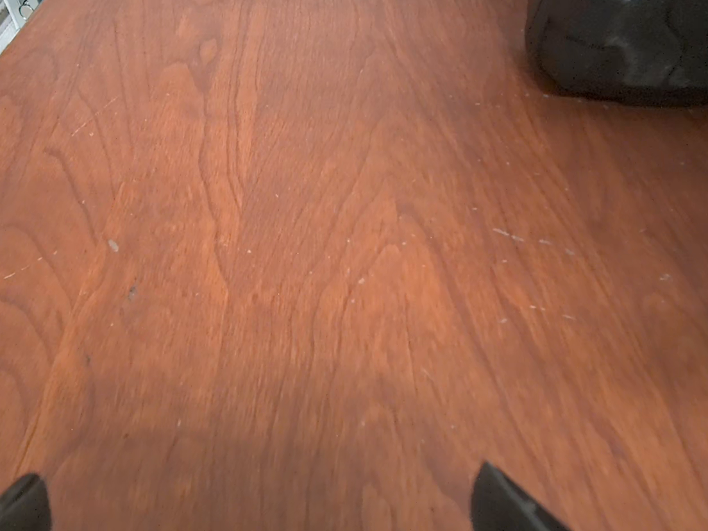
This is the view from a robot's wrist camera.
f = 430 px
> Estimate the distance between the camera and the spot at (286, 142).
About 22.8 cm
> Check which of the spot at (138, 356) and the spot at (235, 211) is farther from the camera.
The spot at (235, 211)
> Which one's further back, the spot at (573, 53) or the spot at (138, 436)?
The spot at (573, 53)
